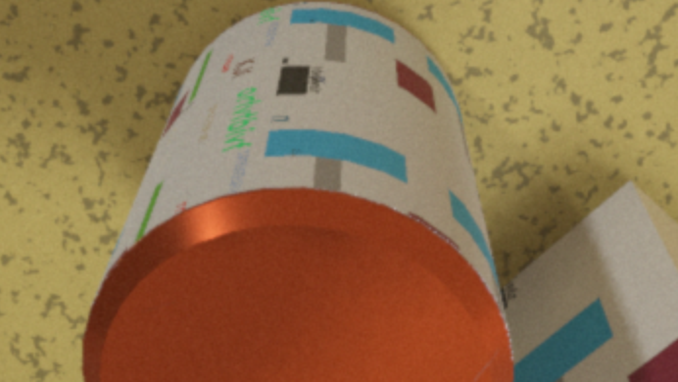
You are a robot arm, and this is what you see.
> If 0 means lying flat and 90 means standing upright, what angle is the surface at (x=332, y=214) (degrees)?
~45°
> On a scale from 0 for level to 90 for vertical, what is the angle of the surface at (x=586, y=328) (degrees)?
~90°
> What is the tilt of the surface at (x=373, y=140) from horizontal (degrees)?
~90°
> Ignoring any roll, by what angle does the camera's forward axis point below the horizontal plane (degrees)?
~64°
